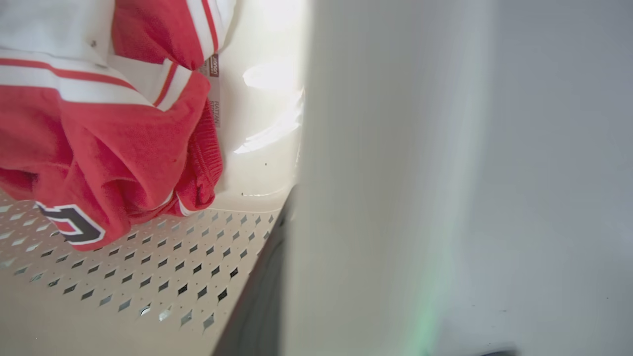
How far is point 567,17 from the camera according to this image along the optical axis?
0.859 feet

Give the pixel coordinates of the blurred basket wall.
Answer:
(376,188)
